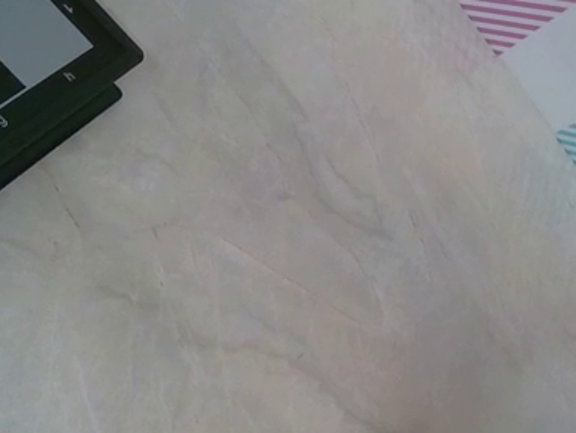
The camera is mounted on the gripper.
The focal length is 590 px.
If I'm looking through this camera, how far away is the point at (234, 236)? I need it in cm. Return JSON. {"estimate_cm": 34.0}
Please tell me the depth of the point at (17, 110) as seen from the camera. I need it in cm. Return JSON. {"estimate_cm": 25.7}
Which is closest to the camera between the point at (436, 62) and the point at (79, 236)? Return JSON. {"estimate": "point at (79, 236)"}
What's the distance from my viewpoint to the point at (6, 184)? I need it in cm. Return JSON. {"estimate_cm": 28.4}
